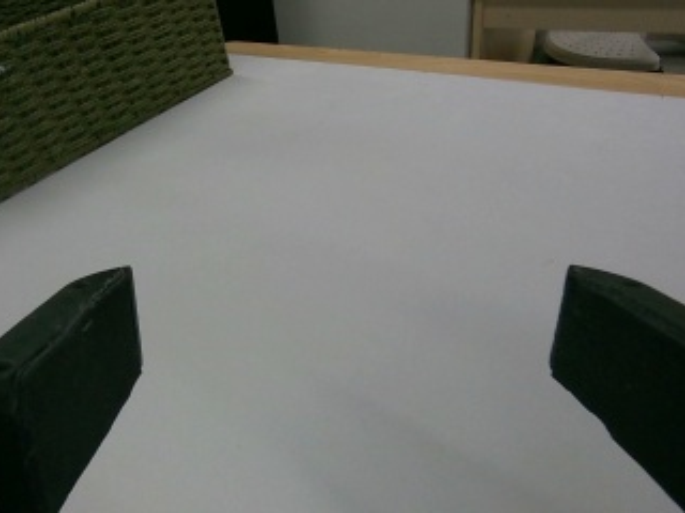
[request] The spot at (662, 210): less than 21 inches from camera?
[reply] Yes
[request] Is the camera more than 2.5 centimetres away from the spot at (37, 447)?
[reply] Yes
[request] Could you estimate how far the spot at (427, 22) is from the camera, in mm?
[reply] Looks like 1453 millimetres.
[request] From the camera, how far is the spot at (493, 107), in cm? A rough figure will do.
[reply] 40 centimetres from the camera.
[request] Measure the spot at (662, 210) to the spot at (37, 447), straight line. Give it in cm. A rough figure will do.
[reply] About 31 centimetres, straight-line.
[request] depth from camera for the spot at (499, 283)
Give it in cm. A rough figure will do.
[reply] The depth is 25 centimetres.
